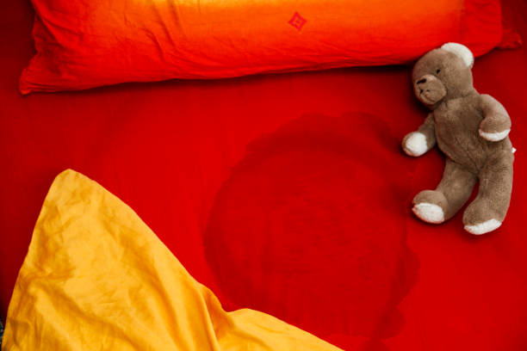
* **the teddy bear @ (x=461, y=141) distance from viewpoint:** 4.0 ft
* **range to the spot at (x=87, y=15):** 4.1 ft
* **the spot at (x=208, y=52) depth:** 4.2 ft
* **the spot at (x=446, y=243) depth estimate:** 3.8 ft
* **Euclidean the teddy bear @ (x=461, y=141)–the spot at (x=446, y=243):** 0.6 ft
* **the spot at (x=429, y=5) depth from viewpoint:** 4.2 ft
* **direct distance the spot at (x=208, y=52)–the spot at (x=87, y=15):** 0.7 ft
